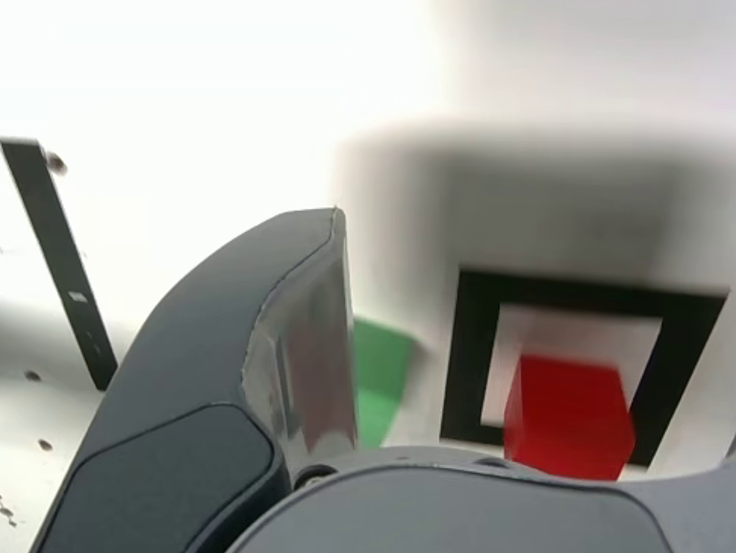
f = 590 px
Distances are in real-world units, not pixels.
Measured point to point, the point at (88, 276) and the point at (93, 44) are 4.4 inches apart.
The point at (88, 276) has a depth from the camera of 10.7 inches.
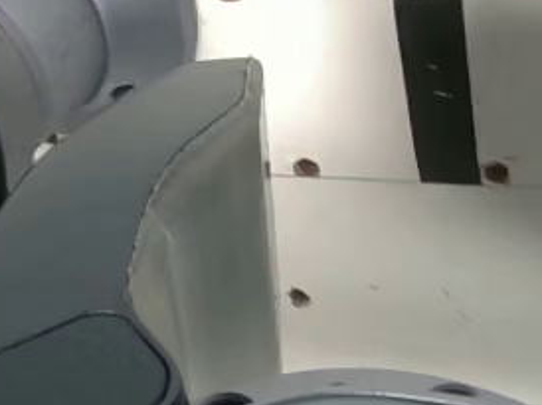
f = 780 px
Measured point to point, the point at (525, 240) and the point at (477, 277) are 1.0 inches apart.
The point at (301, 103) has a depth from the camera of 10.1 inches.
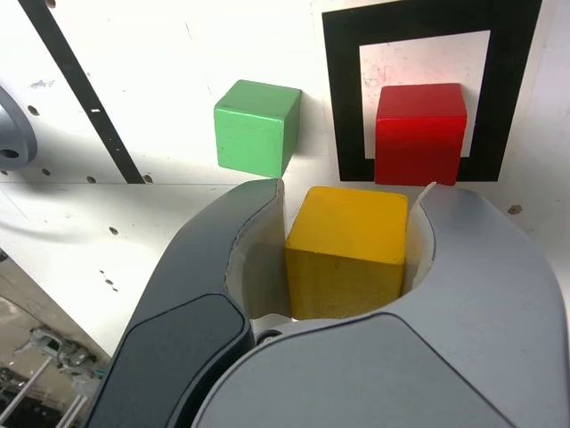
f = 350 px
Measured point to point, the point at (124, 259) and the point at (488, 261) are 15.8 inches apart.
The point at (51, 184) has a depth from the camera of 13.4 inches.
